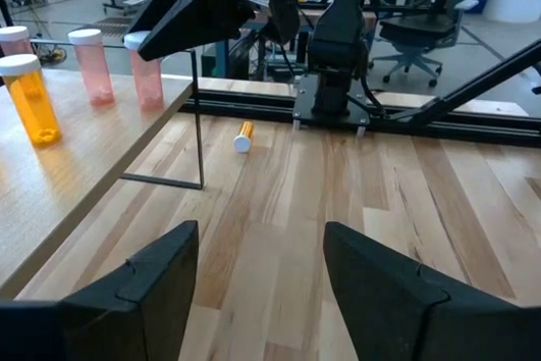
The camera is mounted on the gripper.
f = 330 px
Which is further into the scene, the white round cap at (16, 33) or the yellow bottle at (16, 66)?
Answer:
The white round cap.
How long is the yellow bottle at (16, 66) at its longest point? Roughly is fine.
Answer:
Approximately 6 centimetres.
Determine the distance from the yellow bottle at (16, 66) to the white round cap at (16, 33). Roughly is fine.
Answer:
Approximately 11 centimetres.
